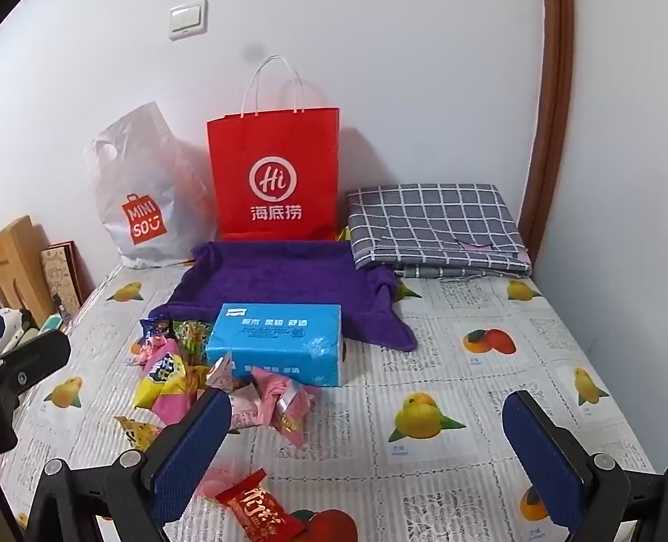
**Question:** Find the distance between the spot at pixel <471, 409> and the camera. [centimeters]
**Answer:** The camera is 31.8 centimeters from the spot at pixel <471, 409>.

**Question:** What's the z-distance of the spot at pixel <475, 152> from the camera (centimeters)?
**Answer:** I'd say 63.9 centimeters.

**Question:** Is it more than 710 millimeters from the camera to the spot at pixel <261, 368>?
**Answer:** No.

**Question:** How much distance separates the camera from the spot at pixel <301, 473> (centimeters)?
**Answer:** Maybe 26.3 centimeters.

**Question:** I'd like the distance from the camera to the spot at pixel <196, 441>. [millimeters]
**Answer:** Maybe 80 millimeters.

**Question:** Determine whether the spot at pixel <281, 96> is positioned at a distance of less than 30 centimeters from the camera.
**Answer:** No.

